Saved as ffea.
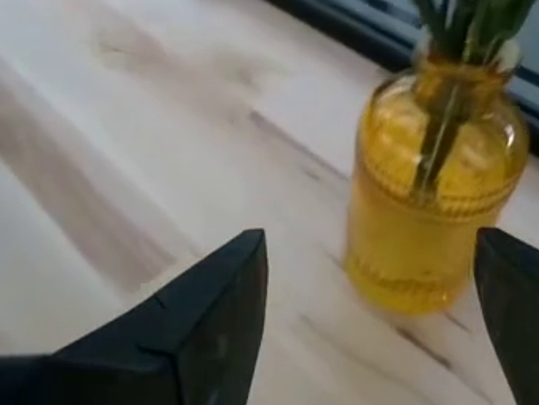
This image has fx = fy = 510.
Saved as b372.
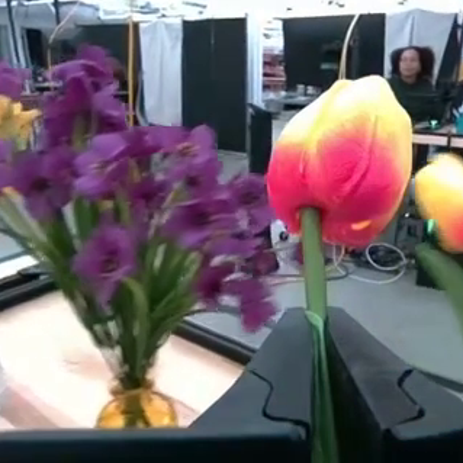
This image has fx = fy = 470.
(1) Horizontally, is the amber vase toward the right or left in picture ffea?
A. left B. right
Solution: B.
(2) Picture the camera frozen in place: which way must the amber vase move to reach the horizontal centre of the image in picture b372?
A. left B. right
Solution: B.
